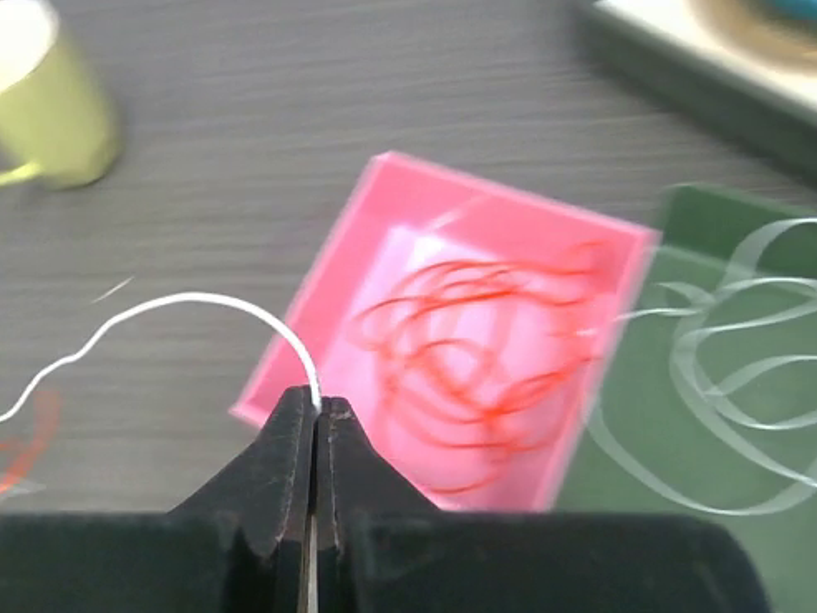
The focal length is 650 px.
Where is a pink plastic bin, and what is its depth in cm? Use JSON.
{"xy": [415, 214], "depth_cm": 40.1}
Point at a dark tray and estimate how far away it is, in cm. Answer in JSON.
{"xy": [812, 143], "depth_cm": 35.2}
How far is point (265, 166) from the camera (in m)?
0.466
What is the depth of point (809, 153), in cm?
36.2
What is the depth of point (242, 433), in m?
0.390
